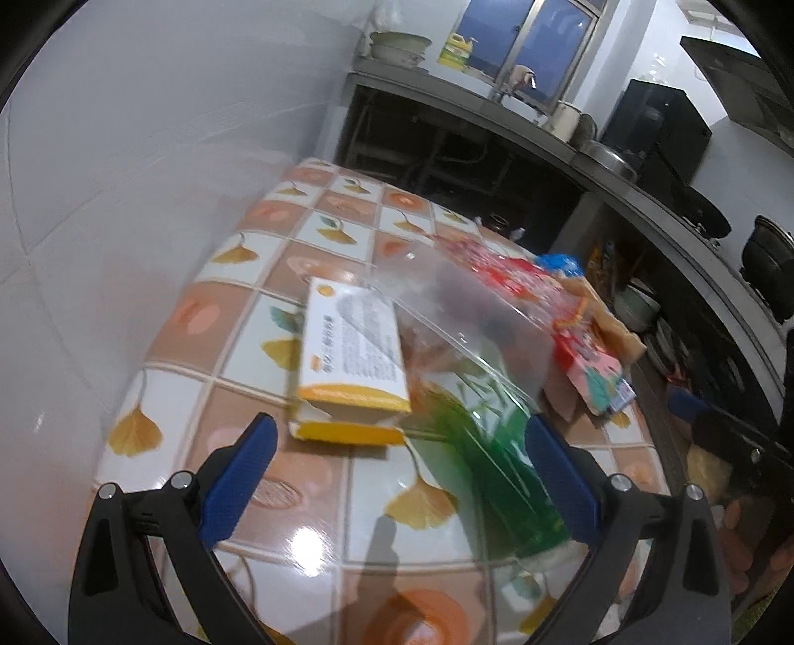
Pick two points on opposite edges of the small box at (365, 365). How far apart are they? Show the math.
Physical span ≈ 6.8 cm
Opposite edges: (300, 357), (404, 371)
Span in pixels = sqrt((404 - 300)^2 + (371 - 357)^2) = 105 px
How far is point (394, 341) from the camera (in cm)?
22.1
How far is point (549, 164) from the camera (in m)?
1.099
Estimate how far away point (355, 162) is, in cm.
142.1
